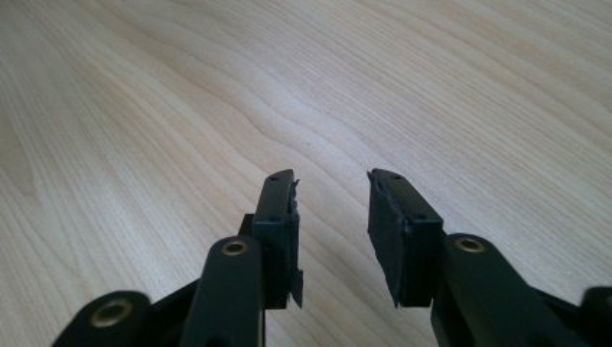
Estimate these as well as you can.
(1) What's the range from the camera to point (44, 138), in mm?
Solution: Around 173 millimeters.
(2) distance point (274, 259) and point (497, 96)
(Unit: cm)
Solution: Around 15.2 centimeters.
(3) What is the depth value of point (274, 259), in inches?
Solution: Around 2.9 inches.
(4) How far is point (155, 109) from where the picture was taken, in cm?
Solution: Around 17.5 centimeters.
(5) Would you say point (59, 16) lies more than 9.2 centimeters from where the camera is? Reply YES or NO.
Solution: YES.
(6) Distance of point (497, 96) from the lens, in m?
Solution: Around 0.163 meters.
